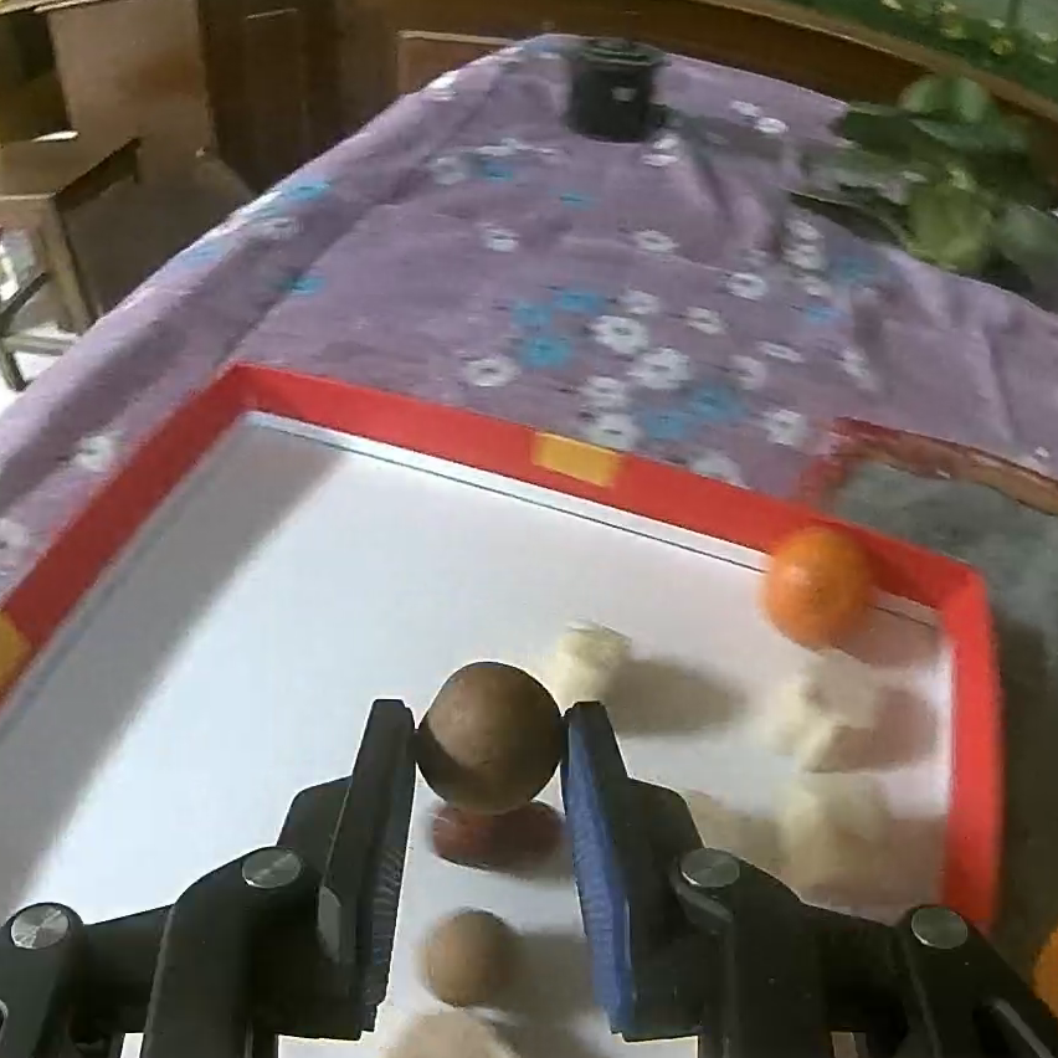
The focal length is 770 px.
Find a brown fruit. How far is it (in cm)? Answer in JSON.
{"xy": [489, 740], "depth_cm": 11.4}
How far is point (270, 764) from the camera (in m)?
0.186
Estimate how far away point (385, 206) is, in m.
0.379
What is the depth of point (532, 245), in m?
0.361
